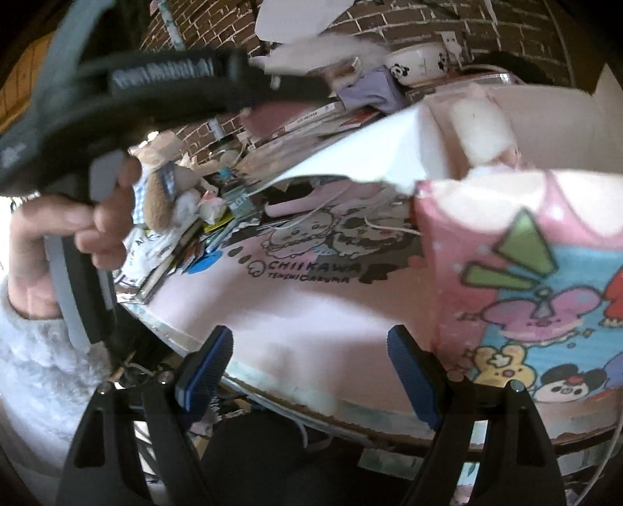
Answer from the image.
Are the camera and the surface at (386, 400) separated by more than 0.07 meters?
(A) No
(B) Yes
(B)

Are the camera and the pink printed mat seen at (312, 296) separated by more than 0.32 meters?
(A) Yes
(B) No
(B)

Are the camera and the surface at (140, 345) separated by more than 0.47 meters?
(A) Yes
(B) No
(A)

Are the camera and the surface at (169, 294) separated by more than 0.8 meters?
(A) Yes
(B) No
(B)

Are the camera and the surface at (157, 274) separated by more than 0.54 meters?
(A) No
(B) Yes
(A)

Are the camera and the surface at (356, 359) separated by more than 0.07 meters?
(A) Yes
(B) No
(A)

